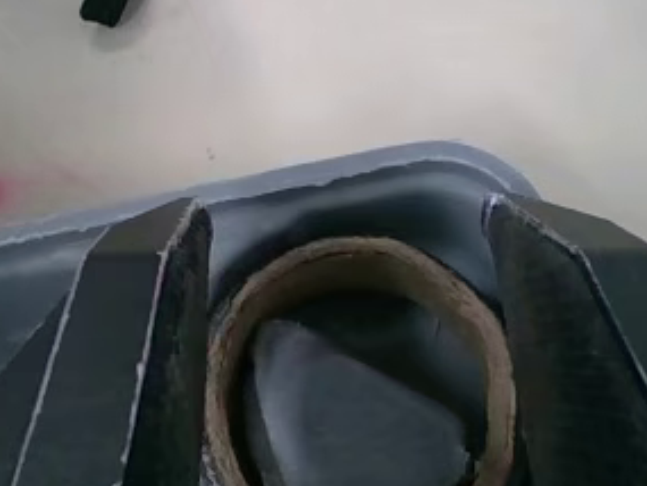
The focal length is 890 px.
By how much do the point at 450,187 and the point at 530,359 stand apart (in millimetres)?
34

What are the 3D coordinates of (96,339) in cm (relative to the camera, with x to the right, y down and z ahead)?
(-1.7, 0.7, 6.7)

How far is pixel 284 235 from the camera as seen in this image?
0.119m

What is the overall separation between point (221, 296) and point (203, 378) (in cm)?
3.4

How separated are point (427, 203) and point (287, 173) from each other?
0.019 m

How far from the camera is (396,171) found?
0.382 feet

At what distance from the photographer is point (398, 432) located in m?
0.111

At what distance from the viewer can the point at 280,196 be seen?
116mm

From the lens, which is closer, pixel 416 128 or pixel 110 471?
pixel 110 471

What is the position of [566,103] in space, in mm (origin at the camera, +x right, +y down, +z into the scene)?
(38, -22, 142)

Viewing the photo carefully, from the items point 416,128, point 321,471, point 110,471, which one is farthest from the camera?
point 416,128

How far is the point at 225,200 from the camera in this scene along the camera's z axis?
11.5 centimetres

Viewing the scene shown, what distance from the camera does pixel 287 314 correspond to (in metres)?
0.120

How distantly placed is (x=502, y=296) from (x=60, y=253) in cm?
5.7

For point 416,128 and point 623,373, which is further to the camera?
point 416,128

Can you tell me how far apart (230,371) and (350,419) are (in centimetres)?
1.6

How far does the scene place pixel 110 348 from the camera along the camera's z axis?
6.6cm

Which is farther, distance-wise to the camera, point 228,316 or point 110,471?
point 228,316

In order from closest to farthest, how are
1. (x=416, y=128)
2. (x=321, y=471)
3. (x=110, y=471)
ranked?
(x=110, y=471)
(x=321, y=471)
(x=416, y=128)

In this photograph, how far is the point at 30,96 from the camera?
0.482 feet

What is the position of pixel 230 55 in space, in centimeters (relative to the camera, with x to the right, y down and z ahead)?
(-1.6, -3.2, 14.9)

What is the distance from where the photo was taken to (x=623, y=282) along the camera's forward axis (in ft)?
0.239
